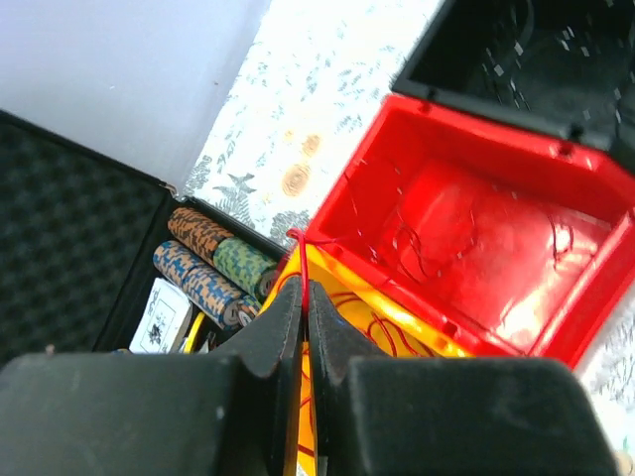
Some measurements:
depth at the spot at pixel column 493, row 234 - 28 cm.
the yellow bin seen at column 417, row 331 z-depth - 22 cm.
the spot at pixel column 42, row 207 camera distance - 40 cm.
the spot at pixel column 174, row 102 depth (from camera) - 49 cm.
